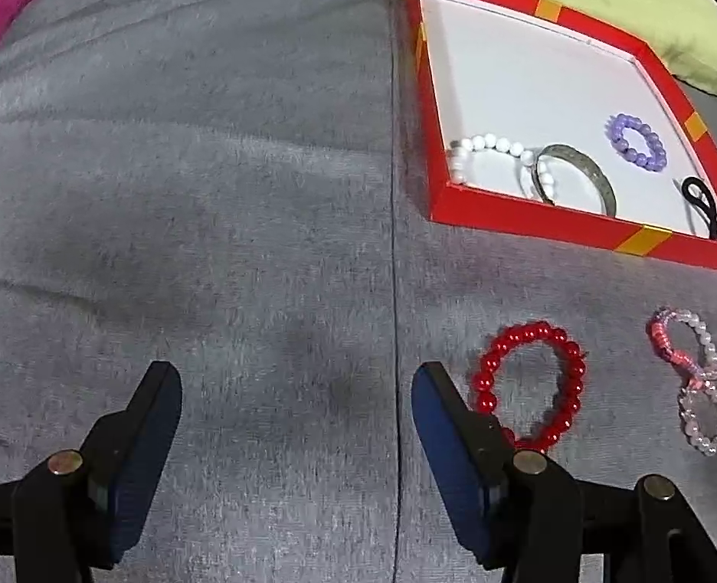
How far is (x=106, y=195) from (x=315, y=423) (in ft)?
0.49

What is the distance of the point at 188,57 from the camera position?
26.2 cm

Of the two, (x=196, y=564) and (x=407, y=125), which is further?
(x=407, y=125)

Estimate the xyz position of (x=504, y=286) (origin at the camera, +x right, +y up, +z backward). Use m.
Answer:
(0.072, 0.001, -0.225)

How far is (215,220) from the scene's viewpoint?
212 millimetres

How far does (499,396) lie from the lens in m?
0.20

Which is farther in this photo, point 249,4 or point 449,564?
point 249,4

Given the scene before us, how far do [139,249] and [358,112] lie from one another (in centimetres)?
15.1

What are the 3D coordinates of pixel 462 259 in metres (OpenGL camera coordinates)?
(0.052, 0.015, -0.229)

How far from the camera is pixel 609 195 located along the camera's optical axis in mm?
264

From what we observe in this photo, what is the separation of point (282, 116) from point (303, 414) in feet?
0.55

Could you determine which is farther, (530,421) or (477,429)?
(530,421)

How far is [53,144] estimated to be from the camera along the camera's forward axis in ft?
0.70

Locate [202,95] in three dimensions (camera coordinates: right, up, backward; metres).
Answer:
(-0.090, 0.115, -0.248)

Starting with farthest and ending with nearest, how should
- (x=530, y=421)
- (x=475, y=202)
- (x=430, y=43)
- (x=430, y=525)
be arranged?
(x=430, y=43)
(x=475, y=202)
(x=530, y=421)
(x=430, y=525)

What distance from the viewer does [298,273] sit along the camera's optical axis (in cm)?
20.8

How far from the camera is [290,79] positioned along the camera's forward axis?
0.27 meters

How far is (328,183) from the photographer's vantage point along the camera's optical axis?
236mm

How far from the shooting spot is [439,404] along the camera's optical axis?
0.10 meters

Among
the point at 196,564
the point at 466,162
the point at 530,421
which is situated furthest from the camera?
the point at 466,162

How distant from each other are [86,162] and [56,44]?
0.12m

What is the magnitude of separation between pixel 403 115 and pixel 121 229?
17.8cm

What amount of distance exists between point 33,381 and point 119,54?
21.8 centimetres
